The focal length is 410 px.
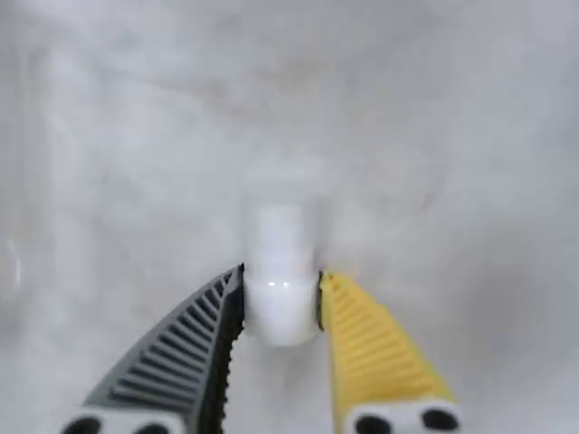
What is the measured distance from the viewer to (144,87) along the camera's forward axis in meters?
0.104

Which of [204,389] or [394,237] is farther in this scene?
[394,237]

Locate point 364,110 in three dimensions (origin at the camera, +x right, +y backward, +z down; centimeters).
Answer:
(2.2, -10.8, -2.7)

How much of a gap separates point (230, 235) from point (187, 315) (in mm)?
27

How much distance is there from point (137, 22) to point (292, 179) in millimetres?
55

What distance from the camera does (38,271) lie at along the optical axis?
5.01 inches

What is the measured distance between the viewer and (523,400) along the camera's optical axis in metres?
0.146

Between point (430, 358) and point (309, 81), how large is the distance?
0.329 feet

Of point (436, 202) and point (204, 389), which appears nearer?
point (204, 389)

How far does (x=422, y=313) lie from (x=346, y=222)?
4.1 cm

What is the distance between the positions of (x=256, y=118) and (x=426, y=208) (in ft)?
0.180

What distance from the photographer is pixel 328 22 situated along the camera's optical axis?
100mm

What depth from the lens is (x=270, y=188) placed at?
0.382ft

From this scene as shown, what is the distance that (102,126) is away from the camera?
4.26 inches

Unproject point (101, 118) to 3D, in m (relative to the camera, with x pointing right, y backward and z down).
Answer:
(-0.047, -0.107, -0.025)

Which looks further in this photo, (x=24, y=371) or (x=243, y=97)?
(x=24, y=371)

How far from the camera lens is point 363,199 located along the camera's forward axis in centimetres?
11.8

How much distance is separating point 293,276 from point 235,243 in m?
0.020

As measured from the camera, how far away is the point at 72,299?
132mm

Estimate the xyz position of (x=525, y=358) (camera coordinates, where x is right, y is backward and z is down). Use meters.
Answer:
(0.083, -0.139, 0.049)

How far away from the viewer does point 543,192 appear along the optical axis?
0.116m
